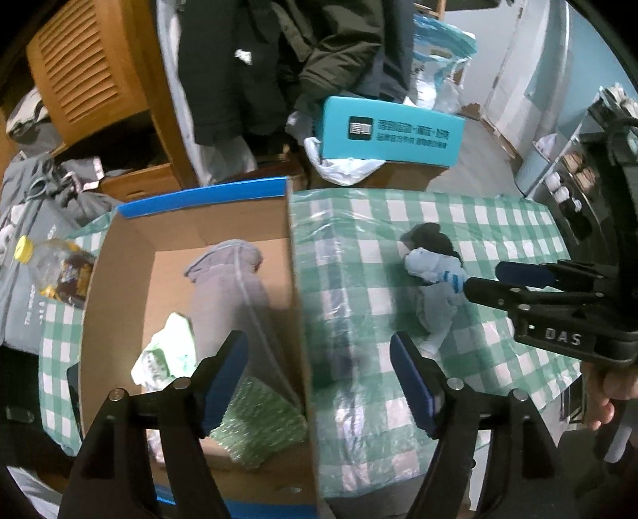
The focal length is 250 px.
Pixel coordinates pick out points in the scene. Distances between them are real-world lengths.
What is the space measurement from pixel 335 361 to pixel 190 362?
169 mm

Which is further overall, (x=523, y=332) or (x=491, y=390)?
(x=491, y=390)

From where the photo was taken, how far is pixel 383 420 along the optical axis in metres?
0.23

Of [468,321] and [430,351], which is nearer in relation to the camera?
[430,351]

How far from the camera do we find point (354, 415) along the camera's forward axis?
0.752ft

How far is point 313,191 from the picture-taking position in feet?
1.16

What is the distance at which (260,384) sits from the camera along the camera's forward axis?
21.0 centimetres

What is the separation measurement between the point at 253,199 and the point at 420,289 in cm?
22.7

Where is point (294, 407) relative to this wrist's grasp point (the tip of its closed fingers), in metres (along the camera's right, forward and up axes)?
(-0.022, 0.080, -0.100)

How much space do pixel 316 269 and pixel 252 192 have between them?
12.4cm

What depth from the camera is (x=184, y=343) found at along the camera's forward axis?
0.811ft

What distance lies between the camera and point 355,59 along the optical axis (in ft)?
1.06

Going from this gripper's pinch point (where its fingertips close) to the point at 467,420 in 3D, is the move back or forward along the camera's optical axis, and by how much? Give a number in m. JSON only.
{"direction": "back", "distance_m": 0.078}

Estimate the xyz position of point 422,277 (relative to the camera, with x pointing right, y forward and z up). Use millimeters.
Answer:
(139, 303, -11)

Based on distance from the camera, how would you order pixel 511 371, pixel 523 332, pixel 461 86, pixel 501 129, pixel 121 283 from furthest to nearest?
1. pixel 501 129
2. pixel 461 86
3. pixel 511 371
4. pixel 121 283
5. pixel 523 332

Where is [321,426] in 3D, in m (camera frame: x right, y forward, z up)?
(0.004, 0.226, -0.170)

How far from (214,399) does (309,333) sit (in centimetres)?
20.8

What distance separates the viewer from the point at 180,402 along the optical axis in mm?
61

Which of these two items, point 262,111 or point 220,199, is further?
point 262,111

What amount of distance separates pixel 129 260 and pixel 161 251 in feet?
0.23

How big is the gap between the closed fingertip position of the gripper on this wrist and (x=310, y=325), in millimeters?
151

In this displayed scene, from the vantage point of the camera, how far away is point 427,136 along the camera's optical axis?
45.4 cm

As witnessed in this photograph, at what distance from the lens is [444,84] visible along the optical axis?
1.309 feet

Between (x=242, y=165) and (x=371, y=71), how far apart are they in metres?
0.51

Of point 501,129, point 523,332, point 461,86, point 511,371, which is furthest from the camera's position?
point 501,129

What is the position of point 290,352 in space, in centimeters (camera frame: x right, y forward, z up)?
(-3.0, 26.3, -9.4)

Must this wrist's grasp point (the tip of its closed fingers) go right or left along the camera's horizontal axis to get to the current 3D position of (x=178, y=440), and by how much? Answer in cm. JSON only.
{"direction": "left", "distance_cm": 3.8}
